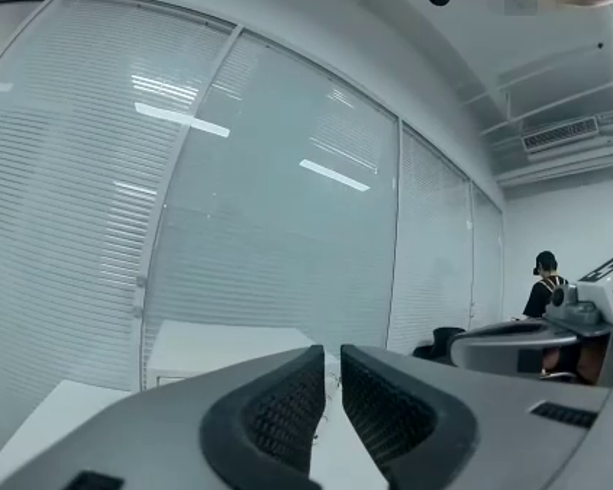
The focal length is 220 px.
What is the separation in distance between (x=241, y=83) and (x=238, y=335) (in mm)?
944

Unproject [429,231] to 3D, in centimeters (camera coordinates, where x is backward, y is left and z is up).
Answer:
(-129.0, -80.0, 8.9)

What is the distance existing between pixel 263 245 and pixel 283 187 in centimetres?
24.0

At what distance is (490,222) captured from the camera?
198.4 centimetres

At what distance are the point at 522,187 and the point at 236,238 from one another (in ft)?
12.003

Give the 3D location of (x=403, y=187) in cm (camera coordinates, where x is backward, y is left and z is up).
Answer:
(-119.4, -57.2, 34.2)

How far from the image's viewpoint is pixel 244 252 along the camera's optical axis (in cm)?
74.7

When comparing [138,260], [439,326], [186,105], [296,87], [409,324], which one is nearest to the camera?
[138,260]

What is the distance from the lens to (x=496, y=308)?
76.98 inches

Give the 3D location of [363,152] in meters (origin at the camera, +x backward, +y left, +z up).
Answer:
(-1.060, -0.289, 0.482)

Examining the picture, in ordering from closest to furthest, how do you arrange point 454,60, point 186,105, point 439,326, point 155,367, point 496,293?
point 155,367 → point 186,105 → point 439,326 → point 454,60 → point 496,293

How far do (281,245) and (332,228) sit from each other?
24.4cm

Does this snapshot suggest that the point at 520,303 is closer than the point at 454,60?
No

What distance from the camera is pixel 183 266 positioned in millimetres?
652

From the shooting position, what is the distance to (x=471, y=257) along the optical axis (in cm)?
161.6

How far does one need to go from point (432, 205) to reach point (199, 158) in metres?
1.397

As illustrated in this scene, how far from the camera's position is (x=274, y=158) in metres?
0.827

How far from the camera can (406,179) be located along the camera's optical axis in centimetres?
121.9

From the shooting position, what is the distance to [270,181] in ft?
2.661

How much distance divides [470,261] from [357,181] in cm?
137.9

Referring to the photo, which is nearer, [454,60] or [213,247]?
[213,247]

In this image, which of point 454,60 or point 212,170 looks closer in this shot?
point 212,170

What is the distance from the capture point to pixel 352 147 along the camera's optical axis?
103.1cm
